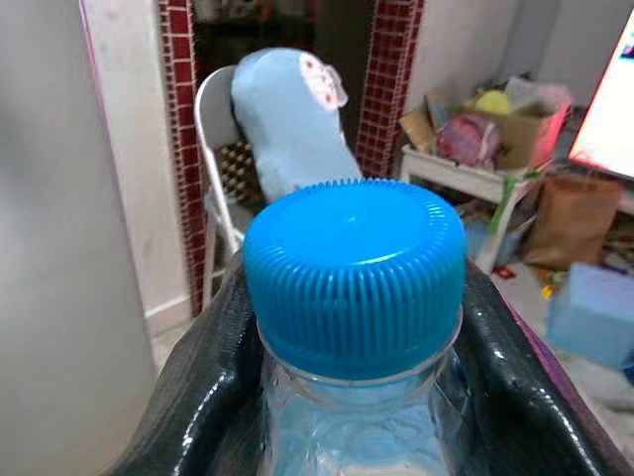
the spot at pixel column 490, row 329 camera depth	65 millimeters.
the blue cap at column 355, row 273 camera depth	55 millimeters.
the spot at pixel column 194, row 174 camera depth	1055 millimeters.
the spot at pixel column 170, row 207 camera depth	1072 millimeters.
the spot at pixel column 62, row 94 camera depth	414 millimeters.
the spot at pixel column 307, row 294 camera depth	56 millimeters.
